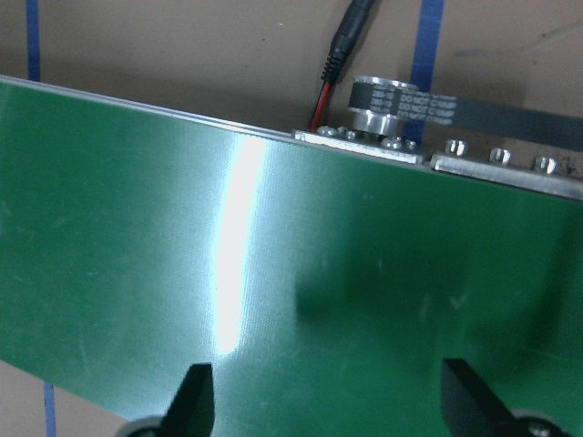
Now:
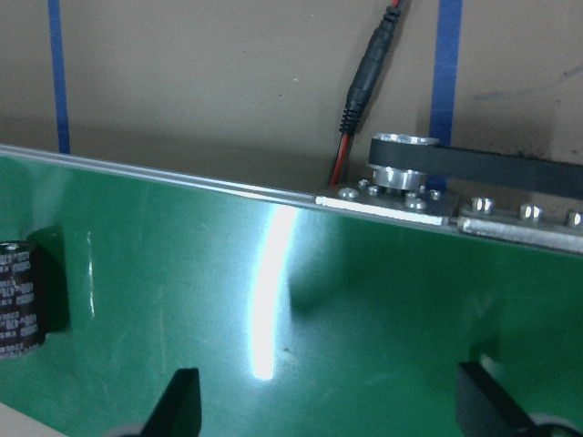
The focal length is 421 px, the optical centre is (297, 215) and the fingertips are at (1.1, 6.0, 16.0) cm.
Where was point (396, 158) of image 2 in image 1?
[376, 101]
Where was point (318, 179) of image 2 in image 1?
[297, 126]
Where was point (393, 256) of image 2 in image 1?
[367, 193]
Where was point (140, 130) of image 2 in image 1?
[115, 67]
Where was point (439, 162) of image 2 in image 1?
[417, 106]
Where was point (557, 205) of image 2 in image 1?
[525, 151]
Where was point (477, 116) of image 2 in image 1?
[457, 72]
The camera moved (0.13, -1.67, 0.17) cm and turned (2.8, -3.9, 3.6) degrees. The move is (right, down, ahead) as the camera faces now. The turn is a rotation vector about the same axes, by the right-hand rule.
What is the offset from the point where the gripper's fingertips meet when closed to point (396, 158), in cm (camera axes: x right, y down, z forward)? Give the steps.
Same point in image 1: (376, 101)
Lens distortion: small
Corrected for the turn = (376, 101) rotated by (-2.8, 3.9, -3.6) degrees = (398, 116)
Disparity in y = 116 - 158 = -42 px
Pixels from centre = 116 - 215 = -99 px
Depth = (focal length × move down - pixels from centre × move ahead) / disparity = (421 × (-1.67) - (-99) × 0.17) / (-42) = (-703.07 - (-16.83)) / (-42) = -686.24 / (-42) = 16.3 cm
Right of the camera = (x - centre x) × depth / focal length = (396 - 297) × 16.3 / 421 = 3.8 cm
Down from the camera = (y - centre y) × depth / focal length = (158 - 215) × 16.3 / 421 = -2.2 cm
From the fingertips = (right, down, depth) - fingertips = (3.8, -2.2, 16.3) - (1.1, 6.0, 16.0) = (2.7, -8.2, 0.3) cm
Is that point where the fingertips would close? no
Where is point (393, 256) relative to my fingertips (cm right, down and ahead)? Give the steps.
Same point in image 1: (367, 193)
Lens distortion: small
Corrected for the turn = (367, 193) rotated by (-2.8, 3.9, -3.6) degrees = (396, 208)
Disparity in y = 208 - 256 = -48 px
Pixels from centre = 208 - 215 = -7 px
Depth = (focal length × move down - pixels from centre × move ahead) / disparity = (421 × (-1.67) - (-7) × 0.17) / (-48) = (-703.07 - (-1.19)) / (-48) = -701.88 / (-48) = 14.6 cm
Right of the camera = (x - centre x) × depth / focal length = (393 - 297) × 14.6 / 421 = 3.3 cm
Down from the camera = (y - centre y) × depth / focal length = (256 - 215) × 14.6 / 421 = 1.4 cm
From the fingertips = (right, down, depth) - fingertips = (3.3, 1.4, 14.6) - (1.1, 6.0, 16.0) = (2.2, -4.6, -1.4) cm
Is that point where the fingertips would close? no
